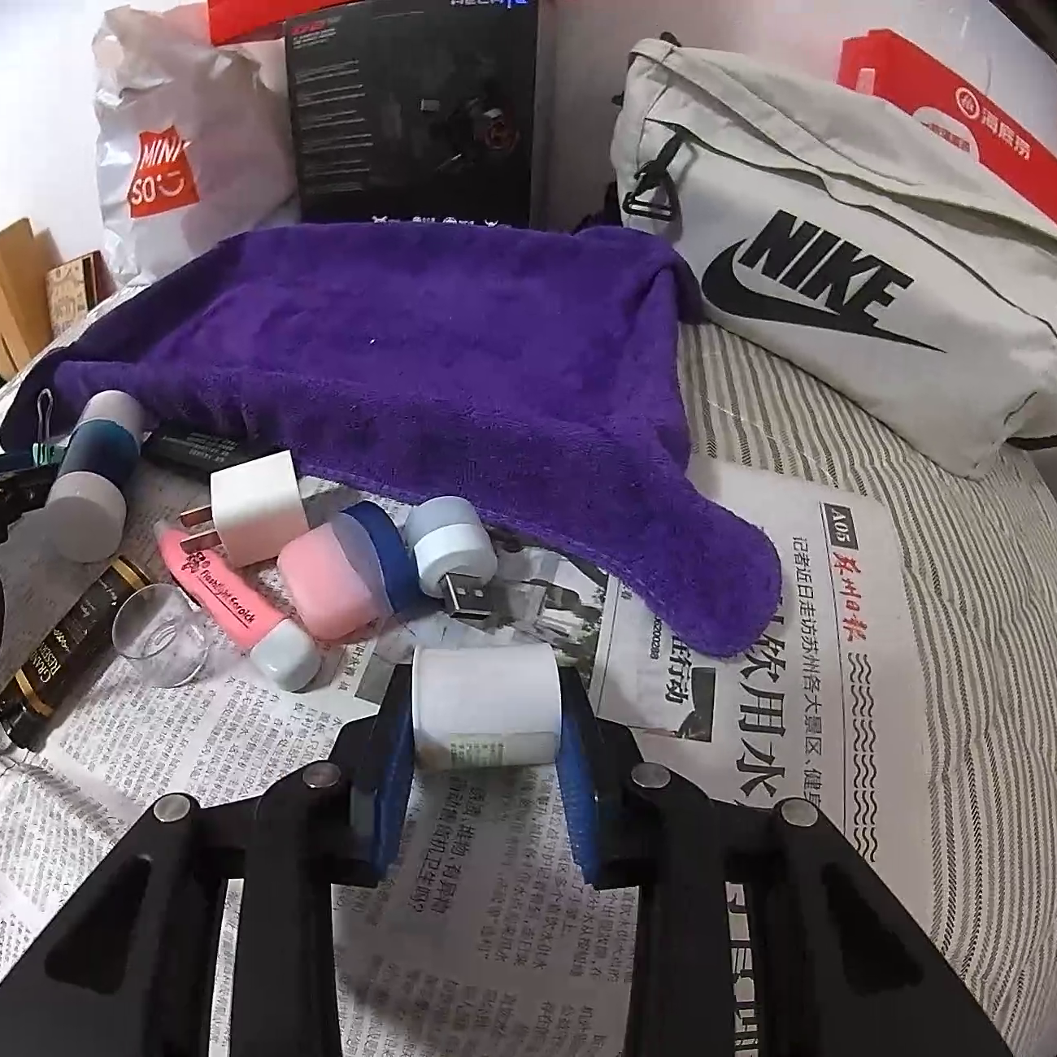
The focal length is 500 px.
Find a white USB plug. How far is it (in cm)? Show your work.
Position in the image: (451, 545)
Endpoints: (434, 498), (474, 618)
Apparent span = sqrt((474 - 434)^2 + (618 - 498)^2) = 126 px
Actual span: about 3.6 cm
Depth = focal length * actual span / apparent span = 500 * 3.6 / 126 = 14.3 cm
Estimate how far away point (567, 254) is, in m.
0.264
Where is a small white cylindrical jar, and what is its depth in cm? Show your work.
Position in the image: (486, 703)
Endpoints: (411, 711), (561, 704)
Apparent span = sqrt((561 - 411)^2 + (711 - 704)^2) = 150 px
Actual span: about 3.0 cm
Depth = focal length * actual span / apparent span = 500 * 3.0 / 150 = 10.0 cm
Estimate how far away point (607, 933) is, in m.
0.083
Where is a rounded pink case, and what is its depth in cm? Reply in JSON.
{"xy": [330, 586], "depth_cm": 12.9}
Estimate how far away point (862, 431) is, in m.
0.210
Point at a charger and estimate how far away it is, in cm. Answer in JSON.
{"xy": [255, 507], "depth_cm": 13.7}
